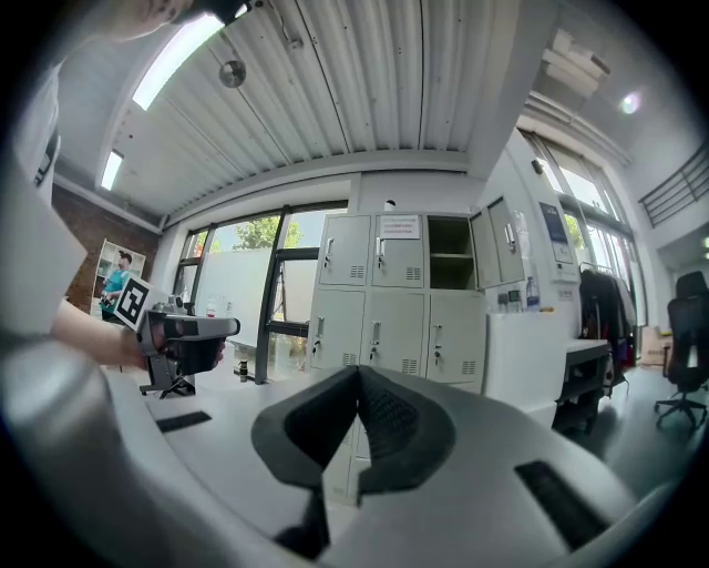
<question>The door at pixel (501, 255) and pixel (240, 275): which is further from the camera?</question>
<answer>Pixel (240, 275)</answer>
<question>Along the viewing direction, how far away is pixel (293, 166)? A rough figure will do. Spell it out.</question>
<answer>One hundred sixty-seven centimetres</answer>
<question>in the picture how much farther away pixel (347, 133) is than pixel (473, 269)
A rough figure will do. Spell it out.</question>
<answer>Forty-seven centimetres</answer>
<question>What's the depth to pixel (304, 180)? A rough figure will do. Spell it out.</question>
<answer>One hundred seventy-two centimetres</answer>
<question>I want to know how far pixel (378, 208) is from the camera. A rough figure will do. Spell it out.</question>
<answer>One hundred forty-seven centimetres</answer>
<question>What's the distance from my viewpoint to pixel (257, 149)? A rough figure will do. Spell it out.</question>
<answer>One hundred forty-three centimetres</answer>
